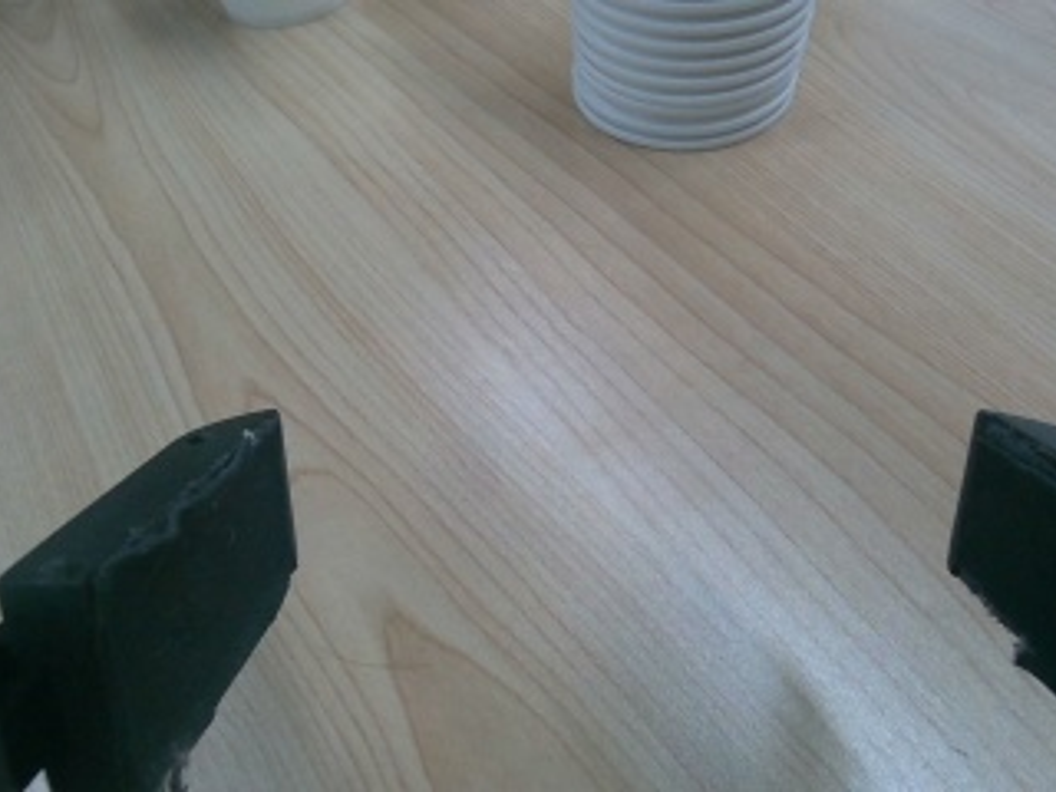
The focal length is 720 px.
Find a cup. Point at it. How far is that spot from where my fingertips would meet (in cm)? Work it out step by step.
Where the fingertips would meet: pixel (613, 437), depth ≈ 11.2 cm
Cup: pixel (688, 64), depth ≈ 19.6 cm
Ahead = object depth − fingertip depth = 19.6 − 11.2 = 8.4 cm
Right of the fingertips ≈ 2.7 cm
Down from the fingertips ≈ -9.7 cm
Distance = √(ahead² + right² + down²) = √(8.4² + 2.7² + (-9.7)²) = 13.1 cm
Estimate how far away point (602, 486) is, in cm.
15.8
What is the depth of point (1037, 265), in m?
0.185
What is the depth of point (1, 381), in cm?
18.8
